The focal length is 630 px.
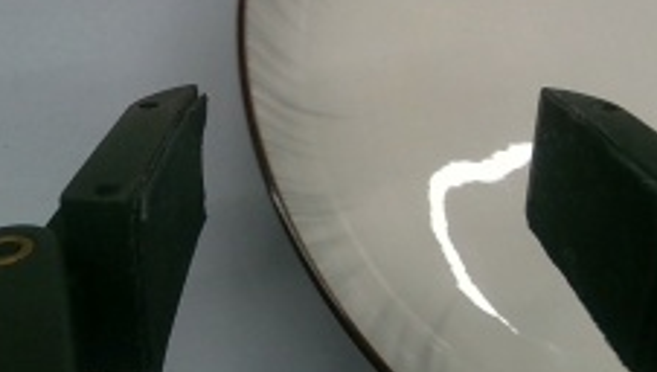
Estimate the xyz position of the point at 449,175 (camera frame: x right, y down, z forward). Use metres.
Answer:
(0.029, -0.003, 0.154)

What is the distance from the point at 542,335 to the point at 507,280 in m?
0.014

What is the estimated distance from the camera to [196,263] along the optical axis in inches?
5.38

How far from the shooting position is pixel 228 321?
13.4 centimetres

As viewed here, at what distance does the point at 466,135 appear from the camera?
0.159 metres

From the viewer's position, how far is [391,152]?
15.2 cm

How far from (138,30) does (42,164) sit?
39 mm

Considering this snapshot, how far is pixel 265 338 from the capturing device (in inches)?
5.32

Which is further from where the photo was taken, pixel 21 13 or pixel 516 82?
pixel 516 82

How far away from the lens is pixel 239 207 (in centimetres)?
14.2

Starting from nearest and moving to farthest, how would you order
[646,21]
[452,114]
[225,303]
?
1. [225,303]
2. [452,114]
3. [646,21]

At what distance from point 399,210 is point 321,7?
0.053 m

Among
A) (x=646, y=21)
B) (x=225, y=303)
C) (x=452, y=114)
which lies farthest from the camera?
(x=646, y=21)

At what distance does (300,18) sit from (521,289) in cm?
8.1

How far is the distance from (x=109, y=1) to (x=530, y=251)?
0.118 metres

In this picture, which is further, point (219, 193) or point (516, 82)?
point (516, 82)

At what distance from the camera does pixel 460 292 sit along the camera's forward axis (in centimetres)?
14.5

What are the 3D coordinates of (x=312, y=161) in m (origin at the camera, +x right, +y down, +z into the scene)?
(-0.004, -0.006, 0.143)

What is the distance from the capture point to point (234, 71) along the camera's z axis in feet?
0.495

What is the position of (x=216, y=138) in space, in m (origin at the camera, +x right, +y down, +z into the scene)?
(-0.026, -0.011, 0.146)

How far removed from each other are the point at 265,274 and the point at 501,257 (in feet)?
0.180

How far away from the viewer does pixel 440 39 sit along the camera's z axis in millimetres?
164

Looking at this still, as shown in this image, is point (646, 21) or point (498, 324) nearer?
point (498, 324)
